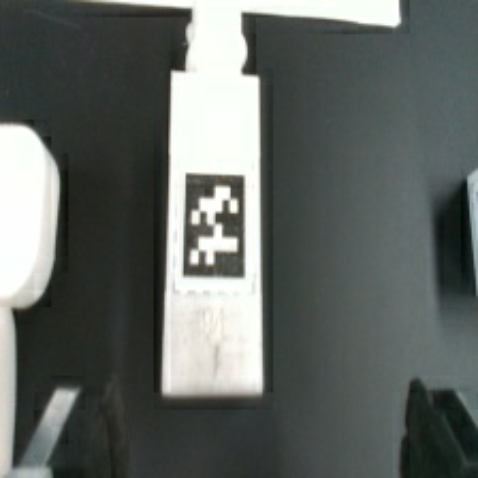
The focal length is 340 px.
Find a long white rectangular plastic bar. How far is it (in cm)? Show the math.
Position in the image: (220, 321)
Edge pixels: (167, 234), (261, 234)
Apparent span = 261 - 167 = 94 px
Actual span: about 3.1 cm
Distance = focal length * actual span / apparent span = 340 * 3.1 / 94 = 11.2 cm
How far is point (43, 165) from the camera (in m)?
0.122
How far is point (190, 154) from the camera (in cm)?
11.5
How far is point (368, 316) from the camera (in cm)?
14.1
